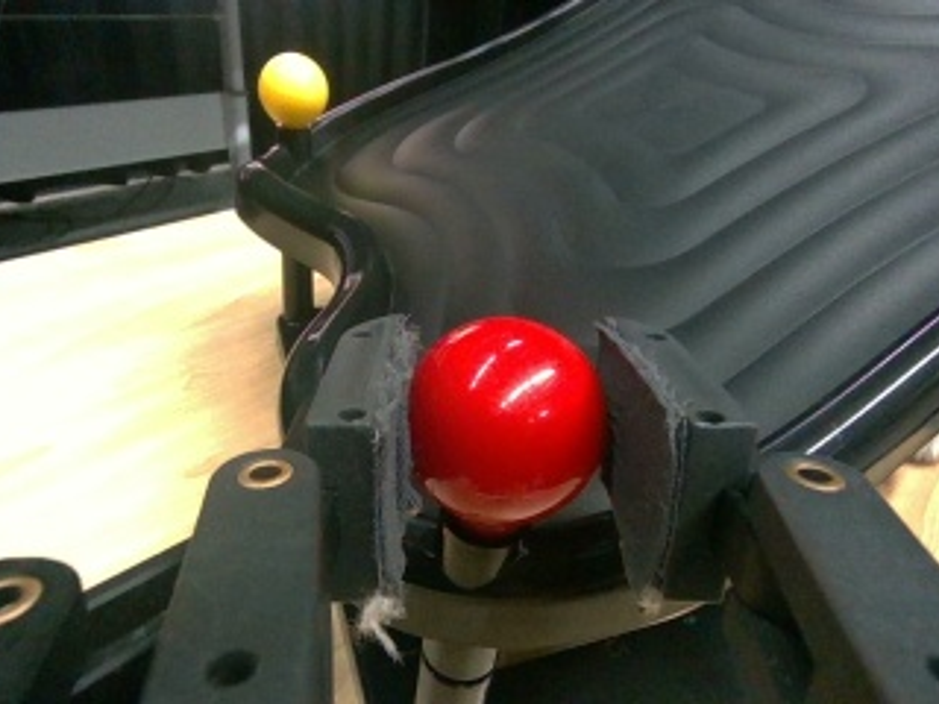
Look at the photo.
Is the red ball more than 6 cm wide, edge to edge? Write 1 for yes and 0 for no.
0

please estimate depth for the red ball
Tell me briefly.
Around 8.7 cm.

